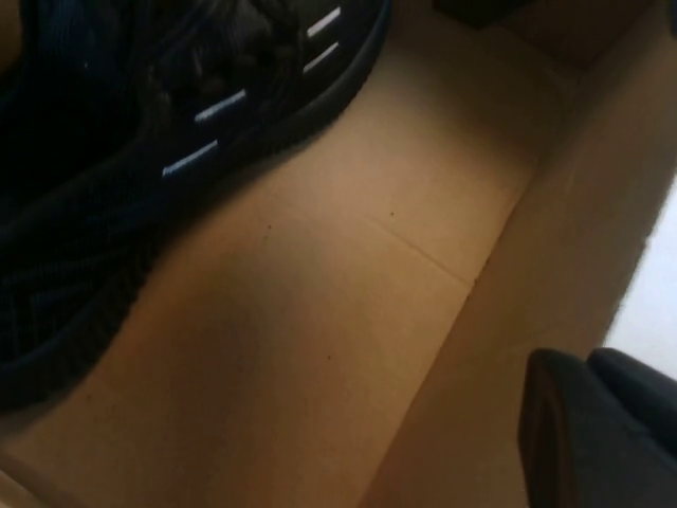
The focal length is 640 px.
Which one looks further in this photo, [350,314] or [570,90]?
[570,90]

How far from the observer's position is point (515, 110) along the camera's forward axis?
313 mm

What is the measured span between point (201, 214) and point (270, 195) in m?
0.030

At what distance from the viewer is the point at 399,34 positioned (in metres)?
0.314

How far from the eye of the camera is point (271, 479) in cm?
23.7

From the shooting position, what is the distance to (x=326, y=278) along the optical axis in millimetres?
268

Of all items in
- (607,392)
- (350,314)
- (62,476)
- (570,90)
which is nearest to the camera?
(607,392)

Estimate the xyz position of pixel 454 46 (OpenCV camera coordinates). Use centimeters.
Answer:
(5.9, -11.0, 31.9)

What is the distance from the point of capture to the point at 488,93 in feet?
1.028

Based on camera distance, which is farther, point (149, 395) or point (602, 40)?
point (602, 40)

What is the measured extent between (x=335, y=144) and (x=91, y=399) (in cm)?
14.7

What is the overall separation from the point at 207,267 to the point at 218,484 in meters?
0.083

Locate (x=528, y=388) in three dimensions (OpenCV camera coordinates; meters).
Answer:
(0.034, 0.021, 0.113)

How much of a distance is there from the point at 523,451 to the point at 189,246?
0.177 metres

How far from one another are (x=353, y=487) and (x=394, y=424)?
28 millimetres

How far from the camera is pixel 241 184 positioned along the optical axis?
273 millimetres

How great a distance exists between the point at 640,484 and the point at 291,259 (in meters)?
0.206

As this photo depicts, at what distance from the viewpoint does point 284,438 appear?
0.243 m

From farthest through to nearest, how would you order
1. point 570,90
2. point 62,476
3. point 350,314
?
1. point 570,90
2. point 350,314
3. point 62,476

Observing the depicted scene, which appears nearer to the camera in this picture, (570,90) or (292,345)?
(292,345)

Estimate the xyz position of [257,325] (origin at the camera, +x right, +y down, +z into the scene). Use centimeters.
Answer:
(-3.1, 2.3, 25.5)

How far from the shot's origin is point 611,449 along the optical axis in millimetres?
77

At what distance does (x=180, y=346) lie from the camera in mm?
246
